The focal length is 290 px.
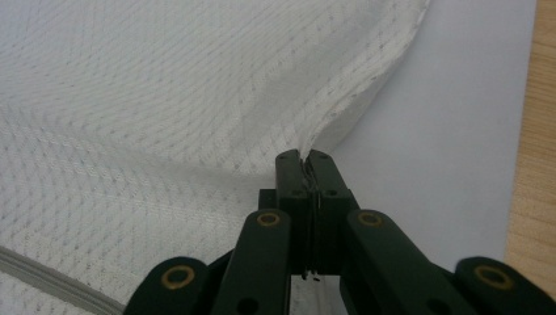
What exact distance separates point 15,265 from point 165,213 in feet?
0.227

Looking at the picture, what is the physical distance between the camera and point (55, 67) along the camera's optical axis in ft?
0.568

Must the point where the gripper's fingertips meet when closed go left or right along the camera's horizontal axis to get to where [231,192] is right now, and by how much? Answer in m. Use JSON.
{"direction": "left", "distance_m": 0.029}

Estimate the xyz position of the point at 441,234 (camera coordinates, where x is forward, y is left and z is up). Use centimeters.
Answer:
(13.2, -7.6, -3.6)

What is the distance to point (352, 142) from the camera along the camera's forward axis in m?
0.134

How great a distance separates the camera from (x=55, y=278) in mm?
117

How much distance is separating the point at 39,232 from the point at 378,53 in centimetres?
17.5

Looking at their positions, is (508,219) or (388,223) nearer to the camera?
(388,223)

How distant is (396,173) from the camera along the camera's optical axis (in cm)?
14.0

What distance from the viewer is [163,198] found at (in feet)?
0.417

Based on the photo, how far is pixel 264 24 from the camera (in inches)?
6.49

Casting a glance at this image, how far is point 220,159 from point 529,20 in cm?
18.1

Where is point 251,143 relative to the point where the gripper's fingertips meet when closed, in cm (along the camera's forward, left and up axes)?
(1.5, 2.1, 1.3)

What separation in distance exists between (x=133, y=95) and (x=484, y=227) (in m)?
0.192

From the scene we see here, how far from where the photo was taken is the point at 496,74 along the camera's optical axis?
15.0 cm

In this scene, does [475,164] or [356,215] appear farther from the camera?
[475,164]

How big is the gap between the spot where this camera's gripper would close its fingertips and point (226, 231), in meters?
0.038

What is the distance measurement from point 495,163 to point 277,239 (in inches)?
5.18

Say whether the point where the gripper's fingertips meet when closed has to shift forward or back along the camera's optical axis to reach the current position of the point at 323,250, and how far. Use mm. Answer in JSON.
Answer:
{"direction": "back", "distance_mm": 35}

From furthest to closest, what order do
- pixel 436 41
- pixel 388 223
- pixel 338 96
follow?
pixel 436 41 → pixel 338 96 → pixel 388 223

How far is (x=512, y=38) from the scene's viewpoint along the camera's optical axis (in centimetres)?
15.3

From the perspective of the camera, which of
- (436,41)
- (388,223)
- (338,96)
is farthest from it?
(436,41)

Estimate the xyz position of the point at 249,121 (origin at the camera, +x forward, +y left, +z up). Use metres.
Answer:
(0.134, 0.013, 0.017)

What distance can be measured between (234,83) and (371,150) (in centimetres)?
7.7

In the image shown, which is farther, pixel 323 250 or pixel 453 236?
pixel 453 236

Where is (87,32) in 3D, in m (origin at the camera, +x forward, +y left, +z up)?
(0.178, 0.120, 0.079)

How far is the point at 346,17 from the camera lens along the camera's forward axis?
13.6cm
